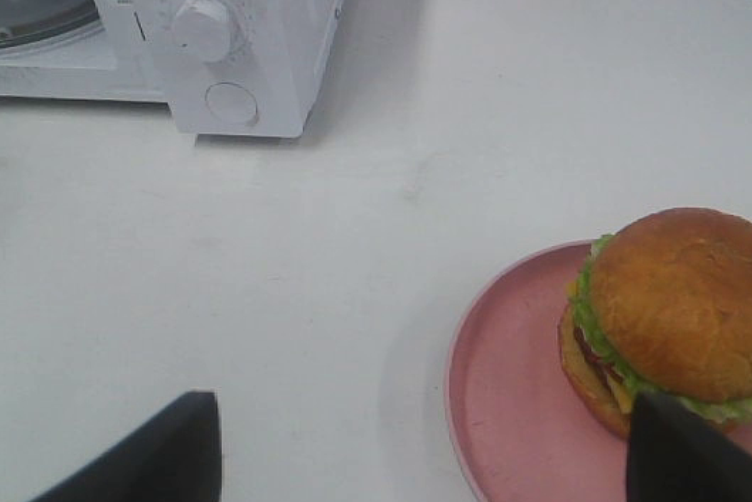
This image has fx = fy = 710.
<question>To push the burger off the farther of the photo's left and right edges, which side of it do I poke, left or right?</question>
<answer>Right.</answer>
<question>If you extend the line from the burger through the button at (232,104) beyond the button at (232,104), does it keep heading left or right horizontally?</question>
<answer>Left.</answer>
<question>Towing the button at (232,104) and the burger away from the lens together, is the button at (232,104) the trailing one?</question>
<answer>No.</answer>
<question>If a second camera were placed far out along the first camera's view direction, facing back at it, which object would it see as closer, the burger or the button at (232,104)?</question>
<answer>The button.</answer>
